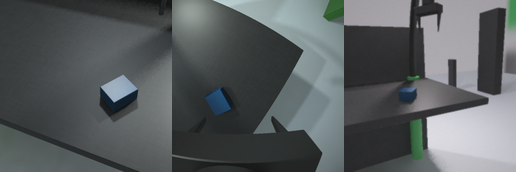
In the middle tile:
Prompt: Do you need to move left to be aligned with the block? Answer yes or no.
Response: Yes

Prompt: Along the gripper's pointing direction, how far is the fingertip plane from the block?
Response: 233 mm

